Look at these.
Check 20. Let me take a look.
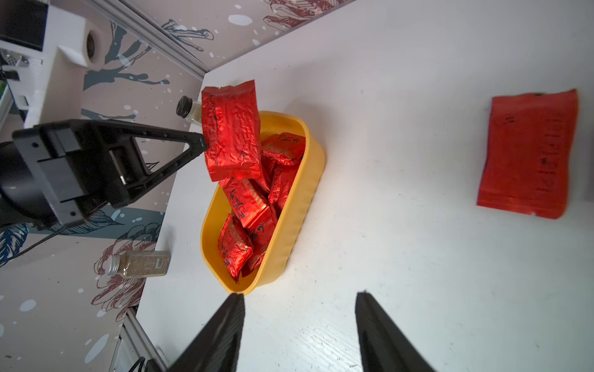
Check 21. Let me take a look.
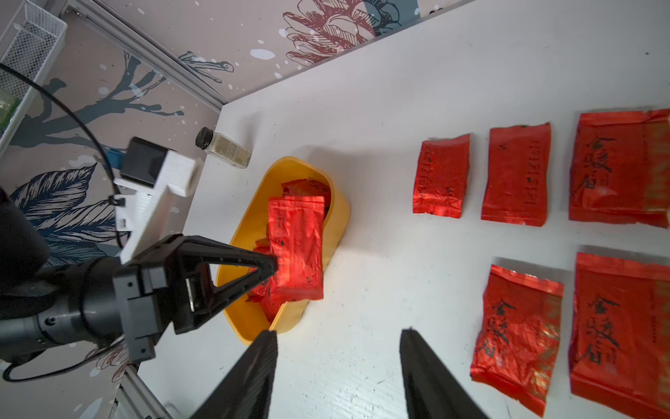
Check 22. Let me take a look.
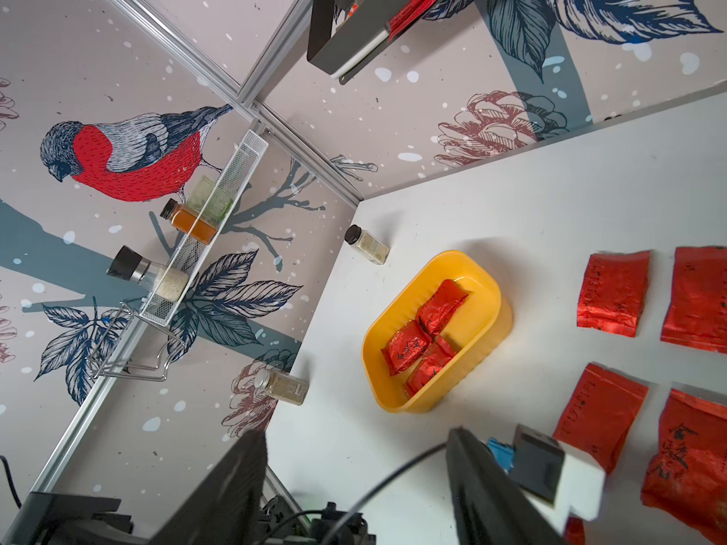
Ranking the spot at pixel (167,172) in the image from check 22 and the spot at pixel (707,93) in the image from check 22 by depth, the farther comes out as the spot at pixel (167,172) in the image from check 22.
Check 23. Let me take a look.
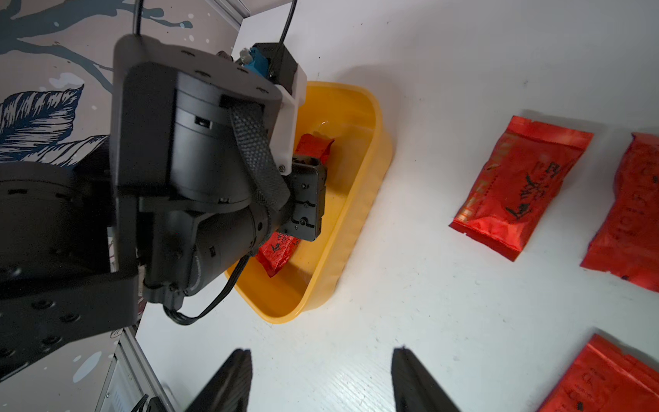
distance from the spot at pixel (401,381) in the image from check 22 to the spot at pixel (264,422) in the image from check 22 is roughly 20 inches
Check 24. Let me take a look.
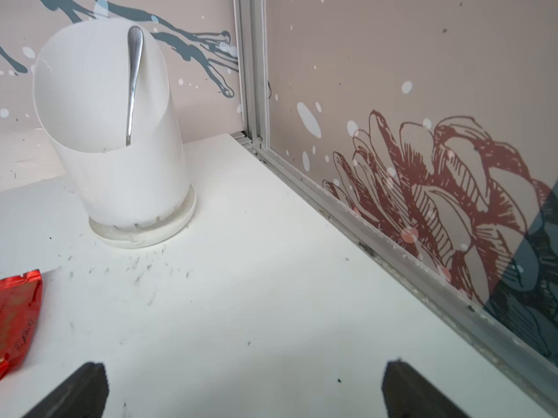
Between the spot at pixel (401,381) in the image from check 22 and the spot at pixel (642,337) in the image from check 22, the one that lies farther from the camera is the spot at pixel (401,381) in the image from check 22.
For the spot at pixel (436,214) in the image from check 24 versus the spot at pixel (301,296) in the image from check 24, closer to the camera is the spot at pixel (301,296) in the image from check 24.
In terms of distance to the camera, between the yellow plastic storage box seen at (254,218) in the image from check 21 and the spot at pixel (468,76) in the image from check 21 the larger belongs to the yellow plastic storage box seen at (254,218) in the image from check 21.
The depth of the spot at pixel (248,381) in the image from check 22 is 32 inches.
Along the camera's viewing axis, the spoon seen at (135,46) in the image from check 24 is 10 inches out.
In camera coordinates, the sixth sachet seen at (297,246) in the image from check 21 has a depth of 9 inches.
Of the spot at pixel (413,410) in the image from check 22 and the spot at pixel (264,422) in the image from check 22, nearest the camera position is the spot at pixel (413,410) in the image from check 22.
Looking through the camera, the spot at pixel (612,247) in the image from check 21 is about 8 inches away.
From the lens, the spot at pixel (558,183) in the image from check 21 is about 9 inches away.
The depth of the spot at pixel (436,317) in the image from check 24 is 9 inches.
